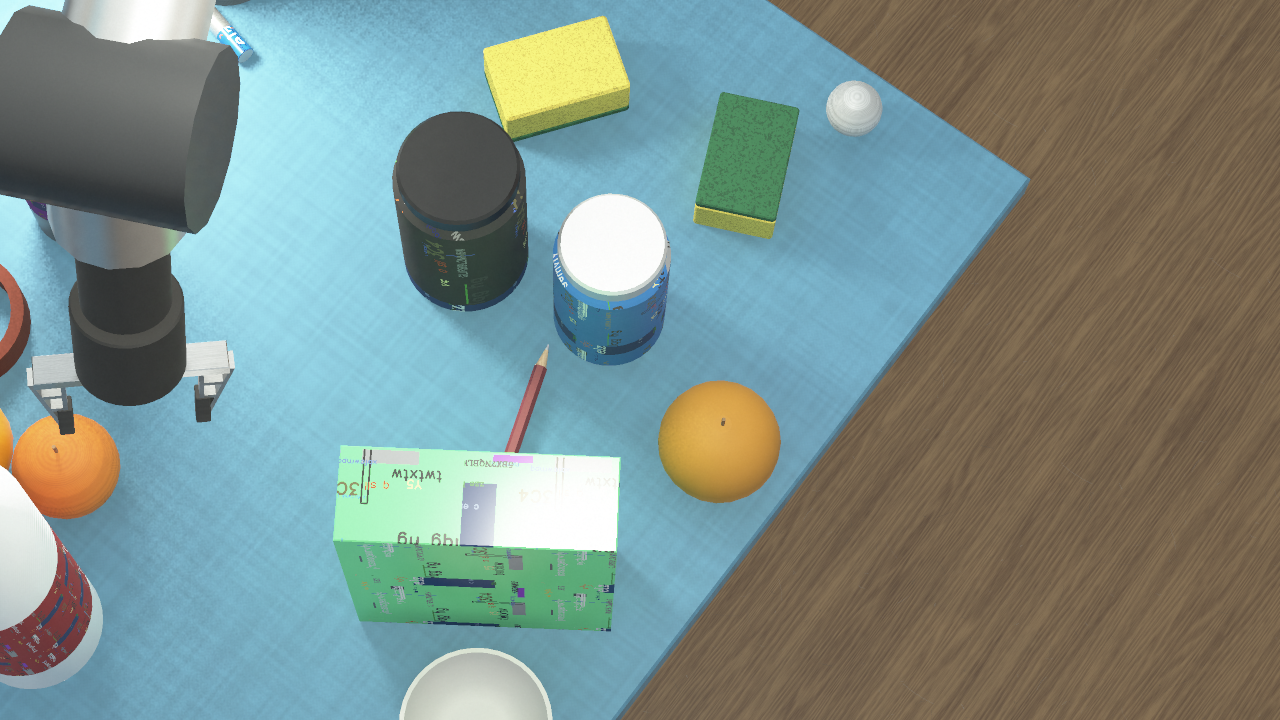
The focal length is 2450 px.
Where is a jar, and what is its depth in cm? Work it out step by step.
Pixel: (462, 210)
Endpoints: (397, 214), (526, 208)
Span in the image = sqrt((526 - 397)**2 + (214 - 208)**2) = 129 px
Physical span ~ 8.3 cm
Distance = focal length * physical span / span in the image = 2450 * 8.3 / 129 = 157.6 cm
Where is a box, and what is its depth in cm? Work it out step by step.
Pixel: (478, 537)
Endpoints: (334, 532), (616, 544)
Span in the image = sqrt((616 - 334)**2 + (544 - 532)**2) = 282 px
Physical span ~ 16.5 cm
Distance = focal length * physical span / span in the image = 2450 * 16.5 / 282 = 143.4 cm
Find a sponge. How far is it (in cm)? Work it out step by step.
Pixel: (557, 78)
Endpoints: (492, 97), (621, 60)
Span in the image = sqrt((621 - 492)**2 + (97 - 60)**2) = 134 px
Physical span ~ 9.5 cm
Distance = focal length * physical span / span in the image = 2450 * 9.5 / 134 = 173.7 cm
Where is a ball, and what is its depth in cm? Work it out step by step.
Pixel: (854, 108)
Endpoints: (826, 109), (881, 109)
Span in the image = 881 - 826 = 55 px
Physical span ~ 3.9 cm
Distance = focal length * physical span / span in the image = 2450 * 3.9 / 55 = 173.7 cm
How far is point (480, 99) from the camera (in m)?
1.755
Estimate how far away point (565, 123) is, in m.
1.744
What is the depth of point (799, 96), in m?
1.763
